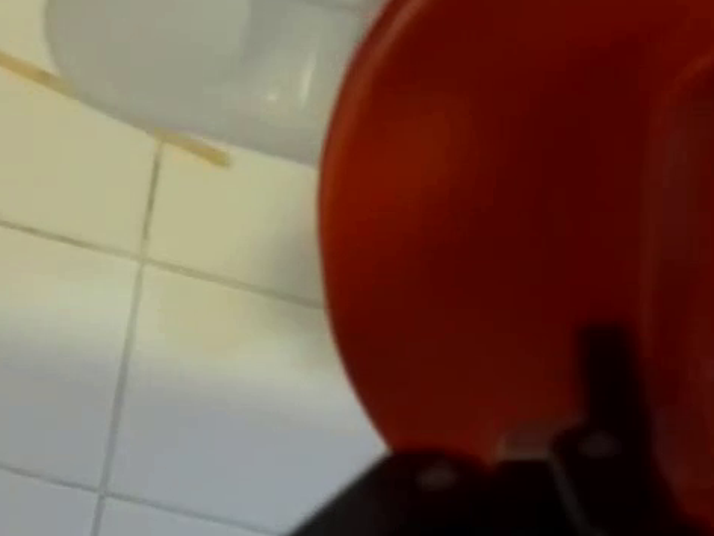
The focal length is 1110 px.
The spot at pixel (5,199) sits 44 centimeters from the camera.
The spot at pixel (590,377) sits 14 centimeters from the camera.
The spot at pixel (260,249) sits 44 centimeters from the camera.
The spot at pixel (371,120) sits 15 centimeters from the camera.
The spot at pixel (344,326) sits 16 centimeters from the camera.
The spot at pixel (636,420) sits 13 centimeters from the camera.
